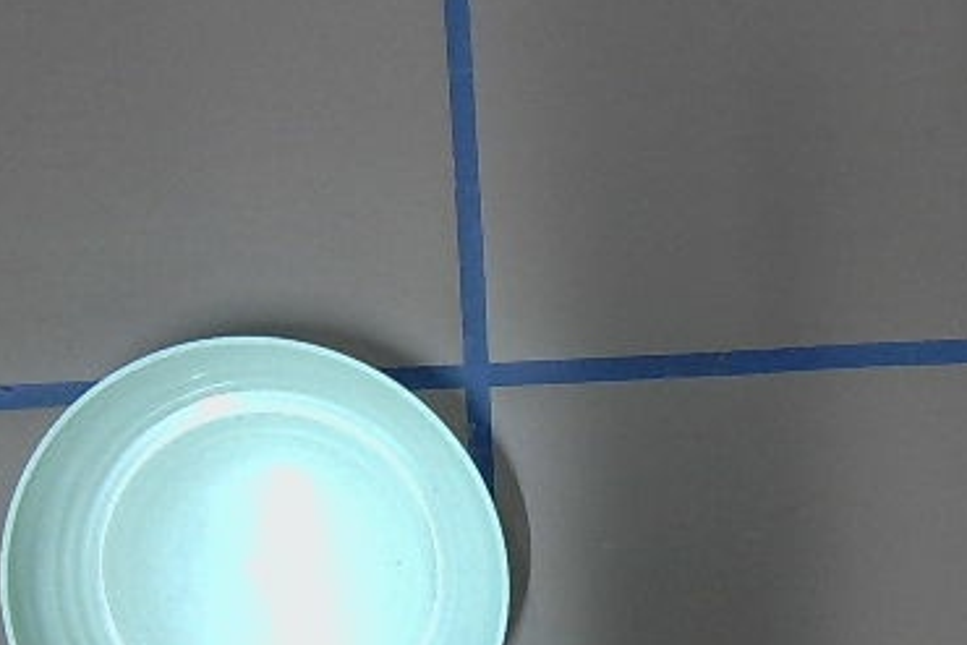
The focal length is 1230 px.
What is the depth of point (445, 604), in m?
0.496
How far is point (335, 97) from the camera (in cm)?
47.6
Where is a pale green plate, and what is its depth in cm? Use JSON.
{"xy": [249, 528], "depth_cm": 49.2}
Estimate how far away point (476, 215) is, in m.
0.484
